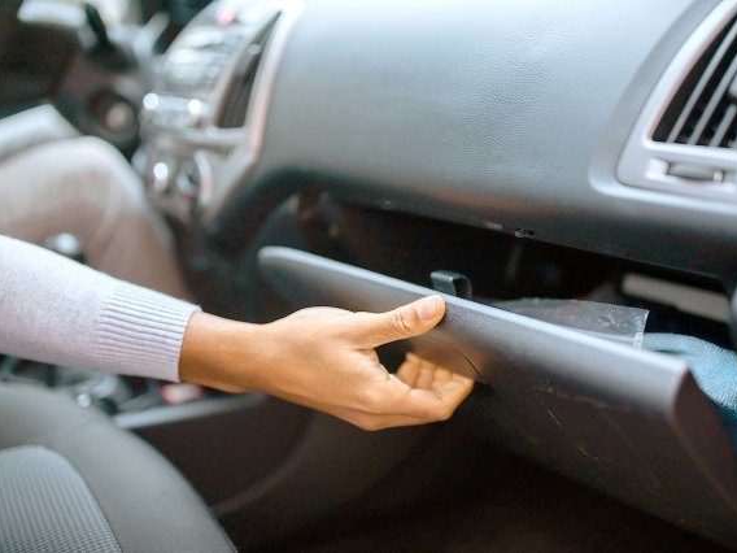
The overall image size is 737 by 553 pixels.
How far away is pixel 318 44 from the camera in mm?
867

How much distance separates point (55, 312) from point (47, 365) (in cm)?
48

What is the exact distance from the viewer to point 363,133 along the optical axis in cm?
77

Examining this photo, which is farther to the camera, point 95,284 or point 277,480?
point 277,480

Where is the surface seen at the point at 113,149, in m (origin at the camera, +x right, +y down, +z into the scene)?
(-0.42, -0.21, 1.33)

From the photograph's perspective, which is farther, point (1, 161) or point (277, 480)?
point (1, 161)

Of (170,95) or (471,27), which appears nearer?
(471,27)

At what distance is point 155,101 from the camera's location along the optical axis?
122cm

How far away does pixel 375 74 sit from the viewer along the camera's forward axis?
0.77 m

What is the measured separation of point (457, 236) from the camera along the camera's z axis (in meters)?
0.86

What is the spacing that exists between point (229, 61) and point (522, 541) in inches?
28.4

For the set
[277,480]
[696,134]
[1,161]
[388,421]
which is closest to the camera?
[696,134]

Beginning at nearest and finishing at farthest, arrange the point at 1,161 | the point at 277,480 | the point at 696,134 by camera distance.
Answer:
1. the point at 696,134
2. the point at 277,480
3. the point at 1,161

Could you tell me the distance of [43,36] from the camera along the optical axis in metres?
1.22

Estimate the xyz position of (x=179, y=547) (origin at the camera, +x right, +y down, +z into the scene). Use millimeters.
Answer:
(-137, 196, 593)

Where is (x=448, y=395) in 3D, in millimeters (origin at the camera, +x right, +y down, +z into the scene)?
(64, 95, 652)

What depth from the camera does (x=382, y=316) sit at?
59 cm

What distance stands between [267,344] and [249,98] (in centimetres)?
44

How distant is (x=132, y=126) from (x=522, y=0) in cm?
95

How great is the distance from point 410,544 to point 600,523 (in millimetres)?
245

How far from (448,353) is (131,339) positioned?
0.28 metres

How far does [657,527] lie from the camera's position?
1.02 metres

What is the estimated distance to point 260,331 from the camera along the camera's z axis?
0.68 m
